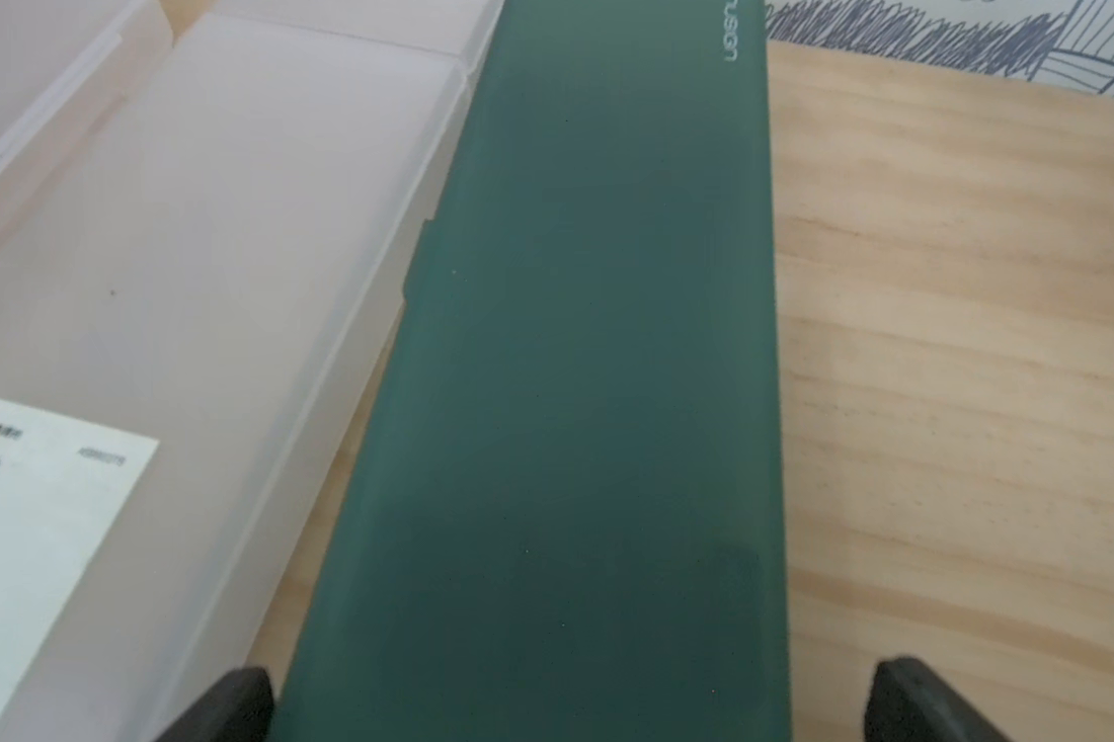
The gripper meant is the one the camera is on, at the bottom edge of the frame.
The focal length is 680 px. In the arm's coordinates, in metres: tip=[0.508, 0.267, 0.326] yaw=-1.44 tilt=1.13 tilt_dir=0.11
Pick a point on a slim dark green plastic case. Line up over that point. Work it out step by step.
Slim dark green plastic case: pixel (582, 347)
Spot straight below the gripper: (564, 729)
Gap right in the picture ≈ 0.002 m
Gap up in the picture ≈ 0.050 m
Picture right, in the arm's axes = (cos(yaw), sin(yaw)) = (cos(-1.44), sin(-1.44)) = (0.130, -0.991)
Picture up, in the arm's axes = (-sin(yaw), cos(yaw)) = (0.991, 0.130)
Move = gap right * picture right + gap up * picture up = 0.002 * (0.130, -0.991) + 0.050 * (0.991, 0.130) = (0.050, 0.005) m
New position = tip + move = (0.508, 0.267) + (0.050, 0.005) = (0.558, 0.272) m
Distance to move = sqrt(0.050^2 + 0.005^2) = 0.050 m
Lined up before the move (within 0.02 m)? 0.050 >= 0.02, so no
